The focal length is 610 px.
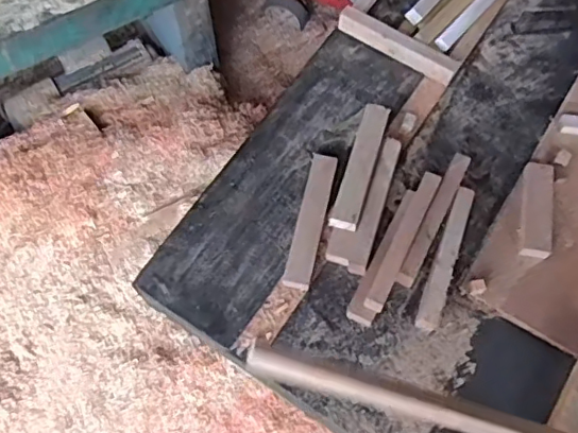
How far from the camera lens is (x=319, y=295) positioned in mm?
567

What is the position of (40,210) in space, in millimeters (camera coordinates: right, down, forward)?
(-463, -11, 1120)

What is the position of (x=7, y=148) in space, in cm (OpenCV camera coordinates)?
(-56.5, -13.8, 120.4)

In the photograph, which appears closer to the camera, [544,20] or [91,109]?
[544,20]

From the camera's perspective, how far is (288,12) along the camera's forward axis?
155.7cm

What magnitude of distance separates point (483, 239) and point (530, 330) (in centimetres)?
9.5

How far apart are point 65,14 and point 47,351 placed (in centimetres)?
59.5

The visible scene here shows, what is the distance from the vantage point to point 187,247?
0.59 m

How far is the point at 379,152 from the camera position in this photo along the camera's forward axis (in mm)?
596

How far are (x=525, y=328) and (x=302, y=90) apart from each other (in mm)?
328

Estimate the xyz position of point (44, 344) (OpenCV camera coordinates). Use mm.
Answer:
(-448, 234, 1098)

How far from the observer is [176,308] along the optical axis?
56.0 centimetres

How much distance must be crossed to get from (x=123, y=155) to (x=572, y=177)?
0.81m

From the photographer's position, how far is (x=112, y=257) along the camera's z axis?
3.667 ft

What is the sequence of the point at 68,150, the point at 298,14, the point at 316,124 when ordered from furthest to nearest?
the point at 298,14, the point at 68,150, the point at 316,124

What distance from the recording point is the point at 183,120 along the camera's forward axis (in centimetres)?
118.7

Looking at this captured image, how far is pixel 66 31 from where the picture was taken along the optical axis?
0.89 meters

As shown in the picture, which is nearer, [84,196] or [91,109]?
[84,196]

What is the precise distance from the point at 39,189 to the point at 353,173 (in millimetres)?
758

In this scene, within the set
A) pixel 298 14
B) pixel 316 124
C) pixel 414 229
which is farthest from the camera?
pixel 298 14

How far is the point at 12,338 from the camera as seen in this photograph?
1122 mm

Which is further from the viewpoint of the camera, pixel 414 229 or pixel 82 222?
pixel 82 222

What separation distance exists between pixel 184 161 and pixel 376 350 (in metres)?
0.73
